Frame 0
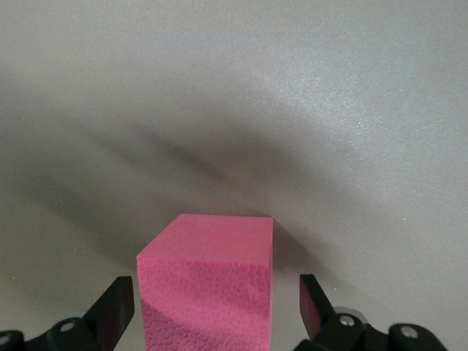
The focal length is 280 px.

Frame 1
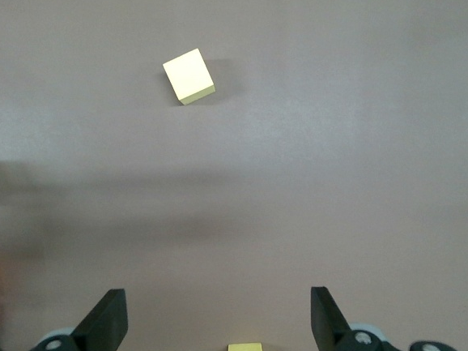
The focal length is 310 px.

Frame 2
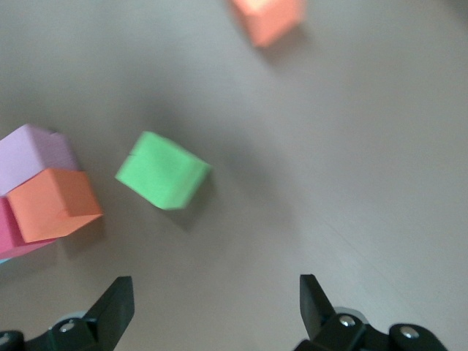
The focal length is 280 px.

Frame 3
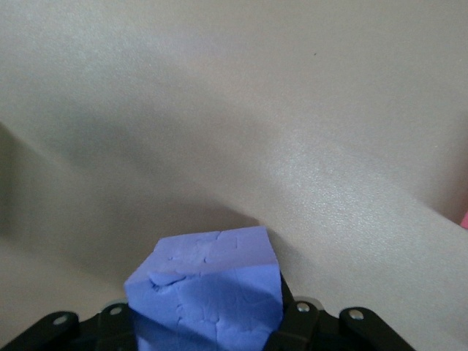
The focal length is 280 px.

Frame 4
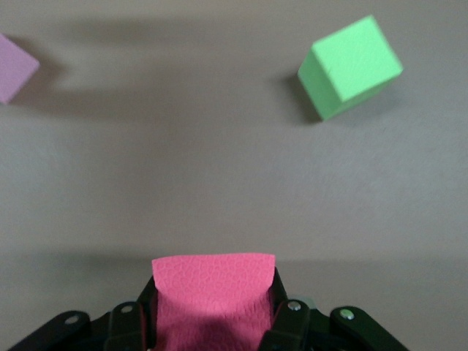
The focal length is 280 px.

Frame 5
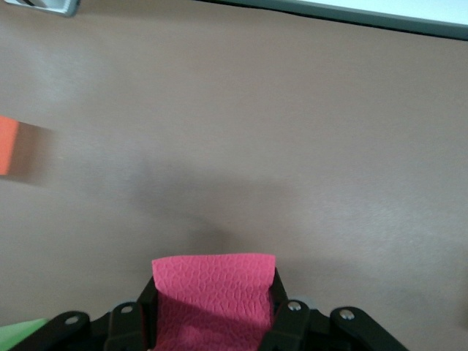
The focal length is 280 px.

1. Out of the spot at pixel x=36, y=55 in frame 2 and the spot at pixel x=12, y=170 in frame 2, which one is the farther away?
the spot at pixel x=36, y=55 in frame 2
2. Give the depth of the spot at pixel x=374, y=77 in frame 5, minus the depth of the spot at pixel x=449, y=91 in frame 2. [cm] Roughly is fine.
-5 centimeters
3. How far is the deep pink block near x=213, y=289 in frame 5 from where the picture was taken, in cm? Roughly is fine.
about 13 centimeters
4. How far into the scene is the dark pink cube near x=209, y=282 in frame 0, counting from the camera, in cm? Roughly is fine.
about 12 centimeters
